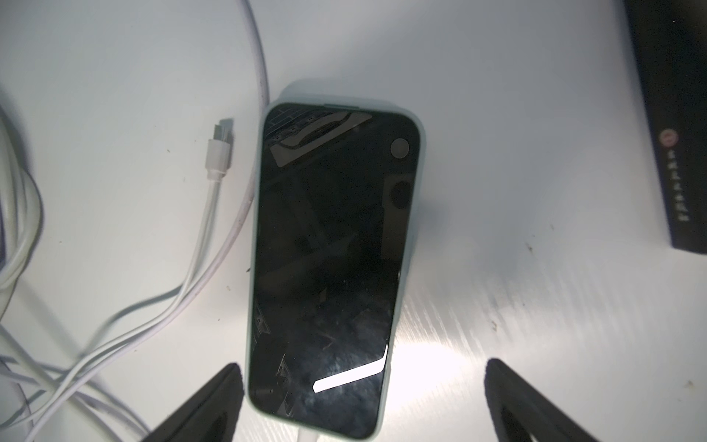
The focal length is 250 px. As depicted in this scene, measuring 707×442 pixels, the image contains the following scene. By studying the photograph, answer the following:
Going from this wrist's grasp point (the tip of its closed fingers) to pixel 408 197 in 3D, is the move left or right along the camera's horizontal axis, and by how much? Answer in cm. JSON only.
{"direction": "right", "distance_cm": 2.2}

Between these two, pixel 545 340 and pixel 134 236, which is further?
pixel 134 236

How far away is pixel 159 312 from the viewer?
148 millimetres

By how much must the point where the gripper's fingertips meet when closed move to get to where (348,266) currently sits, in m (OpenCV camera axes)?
(-0.004, -0.035, 0.016)

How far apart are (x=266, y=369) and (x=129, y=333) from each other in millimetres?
89

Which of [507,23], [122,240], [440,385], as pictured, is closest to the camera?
[507,23]

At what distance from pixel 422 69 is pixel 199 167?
0.396 ft

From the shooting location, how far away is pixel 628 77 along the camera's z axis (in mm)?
98

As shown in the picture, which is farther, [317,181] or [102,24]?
[102,24]

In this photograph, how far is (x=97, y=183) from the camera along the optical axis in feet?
0.471

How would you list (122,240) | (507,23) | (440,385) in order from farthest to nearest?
(122,240)
(440,385)
(507,23)

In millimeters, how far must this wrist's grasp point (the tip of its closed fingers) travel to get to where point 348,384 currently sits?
29

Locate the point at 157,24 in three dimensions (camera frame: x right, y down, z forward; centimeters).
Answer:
(-10.2, -9.7, 12.7)

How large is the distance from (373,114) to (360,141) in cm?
1.2

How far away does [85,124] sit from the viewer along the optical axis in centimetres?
14.0

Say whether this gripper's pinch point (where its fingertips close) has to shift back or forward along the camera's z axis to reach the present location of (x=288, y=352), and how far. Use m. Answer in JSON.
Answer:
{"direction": "forward", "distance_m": 0.024}

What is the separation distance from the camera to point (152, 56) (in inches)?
5.09

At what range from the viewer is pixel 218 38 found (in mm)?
123

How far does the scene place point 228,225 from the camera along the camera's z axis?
134 mm

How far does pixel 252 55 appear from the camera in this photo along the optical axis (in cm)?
12.1

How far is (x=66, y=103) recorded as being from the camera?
14.1cm

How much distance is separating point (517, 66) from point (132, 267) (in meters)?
0.222

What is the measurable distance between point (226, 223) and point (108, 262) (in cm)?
8.4

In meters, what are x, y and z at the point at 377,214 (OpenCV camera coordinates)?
(0.009, -0.005, 0.106)

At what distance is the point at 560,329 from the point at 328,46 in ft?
0.529

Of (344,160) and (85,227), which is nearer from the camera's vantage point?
(344,160)

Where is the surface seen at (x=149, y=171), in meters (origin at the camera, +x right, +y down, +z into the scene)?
(-0.115, -0.029, 0.137)
